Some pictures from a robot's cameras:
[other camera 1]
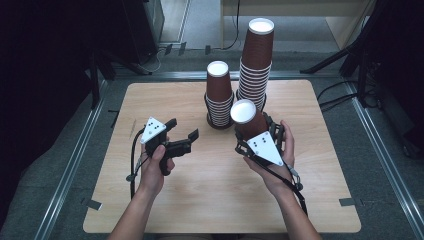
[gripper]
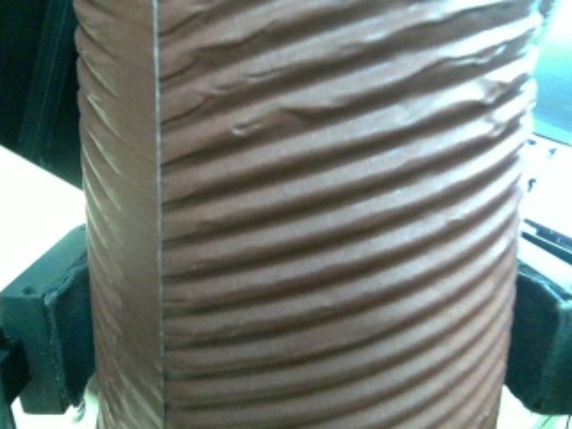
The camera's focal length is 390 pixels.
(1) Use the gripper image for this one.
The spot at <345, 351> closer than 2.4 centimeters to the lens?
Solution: No
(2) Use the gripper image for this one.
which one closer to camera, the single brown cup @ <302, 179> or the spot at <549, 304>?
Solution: single brown cup @ <302, 179>
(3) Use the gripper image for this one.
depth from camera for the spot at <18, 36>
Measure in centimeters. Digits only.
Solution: 116.5
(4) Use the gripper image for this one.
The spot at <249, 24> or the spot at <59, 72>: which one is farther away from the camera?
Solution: spot at <59, 72>
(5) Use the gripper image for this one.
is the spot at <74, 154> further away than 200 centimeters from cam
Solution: No
